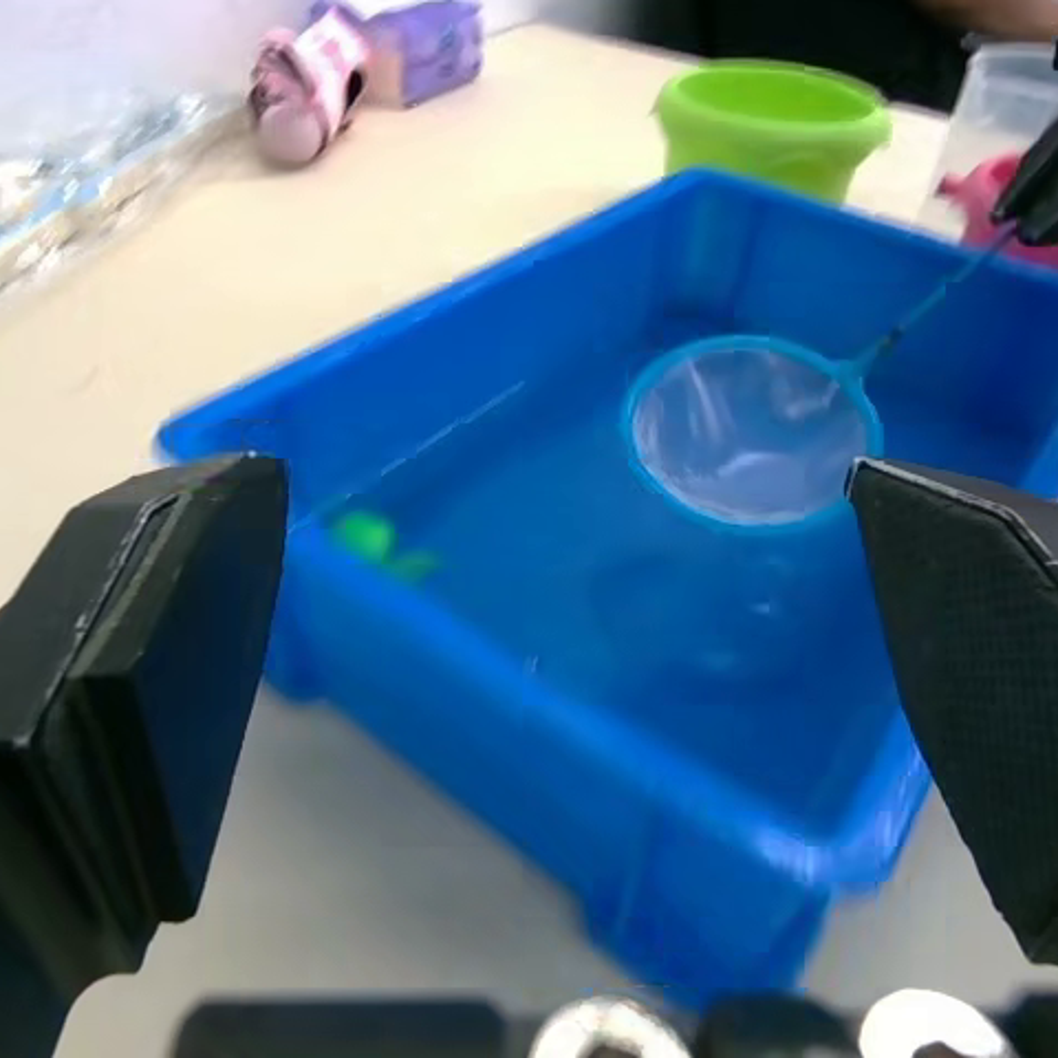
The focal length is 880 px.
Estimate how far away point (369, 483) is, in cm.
30.1
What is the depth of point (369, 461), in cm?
29.7
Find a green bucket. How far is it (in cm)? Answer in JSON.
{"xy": [710, 120], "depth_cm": 41.7}
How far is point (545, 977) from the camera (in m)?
0.20
